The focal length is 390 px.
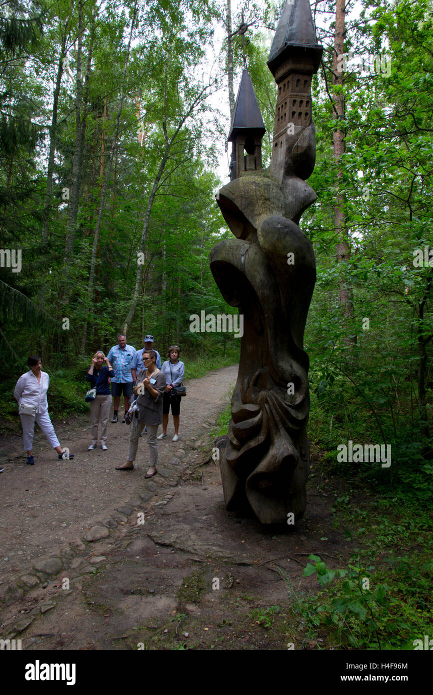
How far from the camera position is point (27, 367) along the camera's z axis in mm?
7773

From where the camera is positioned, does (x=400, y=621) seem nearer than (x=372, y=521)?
Yes

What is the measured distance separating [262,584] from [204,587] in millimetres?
470

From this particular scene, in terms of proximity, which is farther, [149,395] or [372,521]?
[149,395]

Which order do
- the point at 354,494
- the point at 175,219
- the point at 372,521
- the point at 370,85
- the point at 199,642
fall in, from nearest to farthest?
the point at 199,642
the point at 372,521
the point at 354,494
the point at 370,85
the point at 175,219

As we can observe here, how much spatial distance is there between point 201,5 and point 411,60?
10675 mm

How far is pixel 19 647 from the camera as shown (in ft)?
8.50

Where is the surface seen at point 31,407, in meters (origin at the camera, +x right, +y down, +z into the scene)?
(-2.98, 0.96, 6.34)

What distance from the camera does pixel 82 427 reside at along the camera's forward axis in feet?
28.5

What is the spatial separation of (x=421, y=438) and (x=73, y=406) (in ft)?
24.3

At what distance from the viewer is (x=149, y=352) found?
6762 millimetres

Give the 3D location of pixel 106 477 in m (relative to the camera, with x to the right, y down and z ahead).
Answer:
(-1.64, 1.94, 5.89)

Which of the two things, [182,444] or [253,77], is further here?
[253,77]

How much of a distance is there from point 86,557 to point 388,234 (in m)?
7.70

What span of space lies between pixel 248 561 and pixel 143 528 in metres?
1.36

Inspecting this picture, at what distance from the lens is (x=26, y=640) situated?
2645 millimetres

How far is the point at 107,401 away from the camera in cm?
700

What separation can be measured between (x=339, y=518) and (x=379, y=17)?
7.63 meters

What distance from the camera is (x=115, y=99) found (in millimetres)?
14352

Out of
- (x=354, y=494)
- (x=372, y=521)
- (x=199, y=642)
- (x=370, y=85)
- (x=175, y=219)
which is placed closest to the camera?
(x=199, y=642)

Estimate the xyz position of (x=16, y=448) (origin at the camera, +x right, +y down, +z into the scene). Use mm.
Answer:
(-3588, 1805, 7059)

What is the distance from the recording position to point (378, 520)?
4270mm

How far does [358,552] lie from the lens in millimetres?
3631
